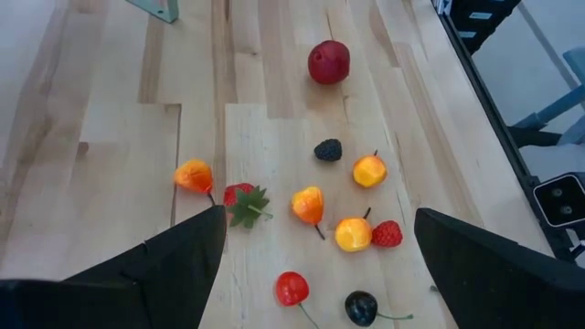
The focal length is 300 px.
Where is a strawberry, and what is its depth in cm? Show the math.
Pixel: (387, 234)
Edge pixels: (387, 221), (387, 247)
Size in the image = 247 − 221 = 26 px
Physical size ≈ 2.2 cm
Distance = focal length × physical size ÷ size in the image = 300 × 2.2 ÷ 26 = 25.4 cm
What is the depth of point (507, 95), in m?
1.598
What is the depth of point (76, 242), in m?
0.230
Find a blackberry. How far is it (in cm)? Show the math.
Pixel: (327, 150)
Edge pixels: (314, 150), (341, 150)
Size in the image = 341 − 314 = 27 px
Physical size ≈ 2.6 cm
Distance = focal length × physical size ÷ size in the image = 300 × 2.6 ÷ 27 = 28.9 cm
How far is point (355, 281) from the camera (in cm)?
25.1
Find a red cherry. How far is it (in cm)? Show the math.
Pixel: (291, 282)
Edge pixels: (292, 271), (292, 305)
Size in the image = 305 − 271 = 34 px
Physical size ≈ 2.4 cm
Distance = focal length × physical size ÷ size in the image = 300 × 2.4 ÷ 34 = 21.2 cm
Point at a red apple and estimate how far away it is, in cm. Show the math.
Pixel: (330, 54)
Edge pixels: (329, 40), (329, 83)
Size in the image = 83 − 40 = 43 px
Physical size ≈ 4.4 cm
Distance = focal length × physical size ÷ size in the image = 300 × 4.4 ÷ 43 = 30.7 cm
